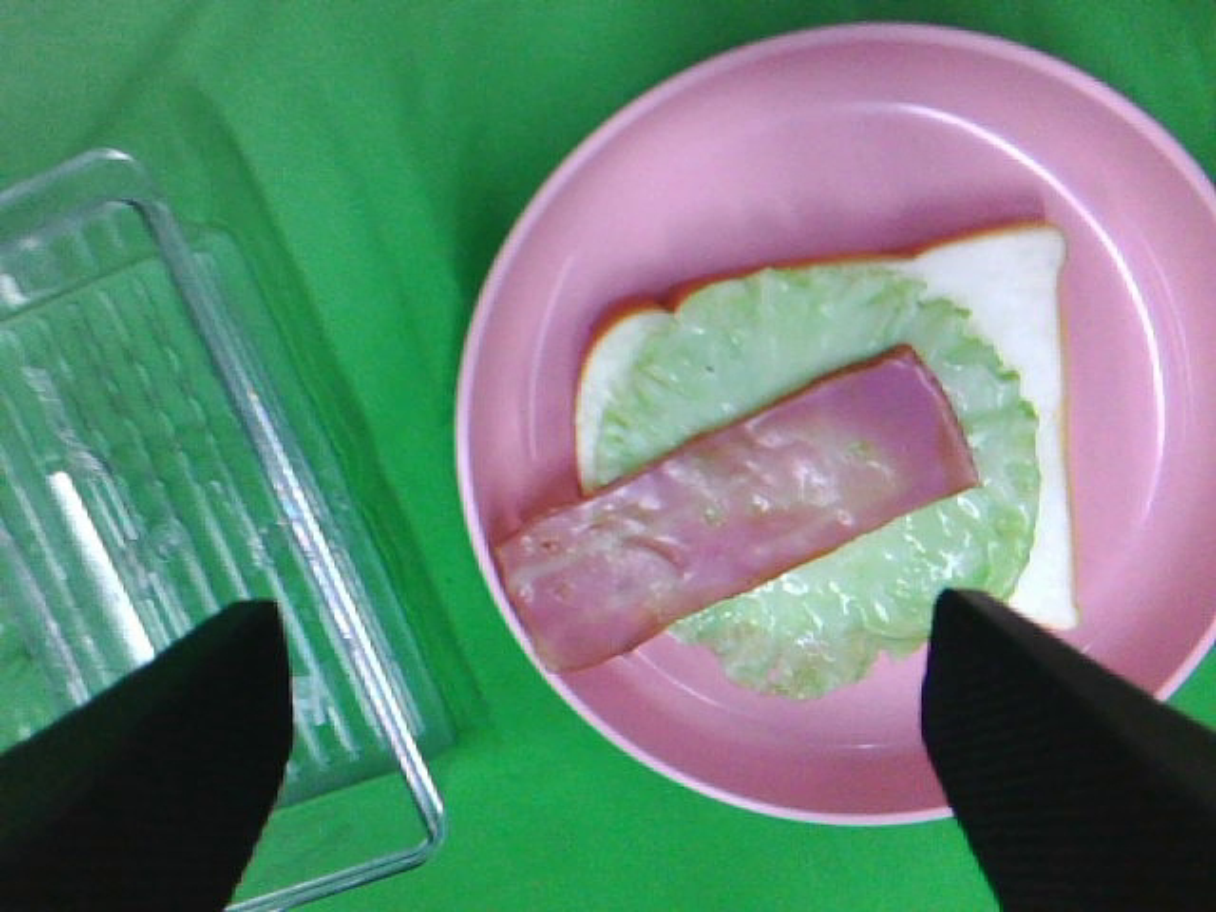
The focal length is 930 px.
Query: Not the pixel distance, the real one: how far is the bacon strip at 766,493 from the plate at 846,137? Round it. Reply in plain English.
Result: Estimated: 9 cm.
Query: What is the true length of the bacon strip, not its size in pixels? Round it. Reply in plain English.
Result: Best guess, 13 cm.
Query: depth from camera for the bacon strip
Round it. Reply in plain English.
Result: Roughly 24 cm.
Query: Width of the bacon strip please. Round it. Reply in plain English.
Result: Best guess: 4 cm.
